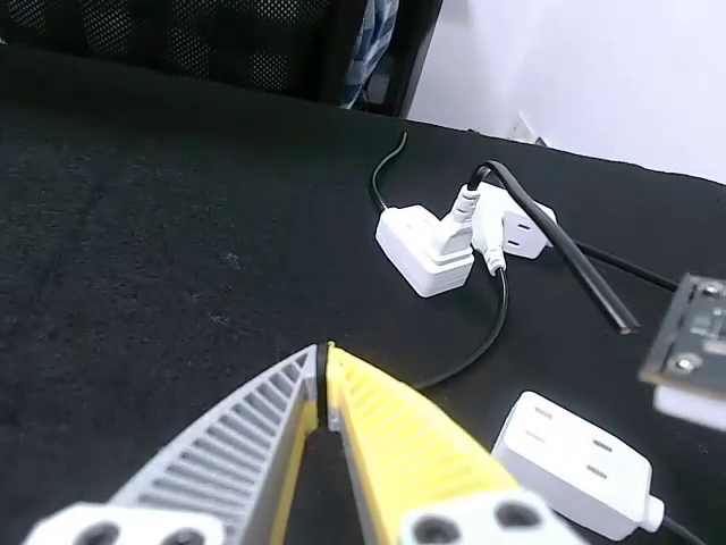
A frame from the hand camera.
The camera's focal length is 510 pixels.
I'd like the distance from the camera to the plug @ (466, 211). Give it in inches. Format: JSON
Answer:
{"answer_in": 8.8}
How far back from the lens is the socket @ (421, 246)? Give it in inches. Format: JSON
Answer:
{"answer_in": 9.6}
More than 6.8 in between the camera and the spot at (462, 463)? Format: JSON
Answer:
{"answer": false}
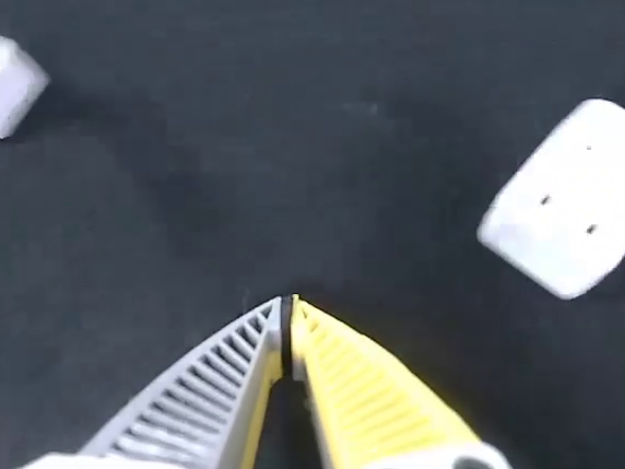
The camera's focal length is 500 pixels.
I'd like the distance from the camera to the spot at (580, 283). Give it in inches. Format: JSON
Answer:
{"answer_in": 5.3}
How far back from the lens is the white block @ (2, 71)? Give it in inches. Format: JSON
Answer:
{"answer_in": 6.3}
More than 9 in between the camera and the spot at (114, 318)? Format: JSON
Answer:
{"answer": false}
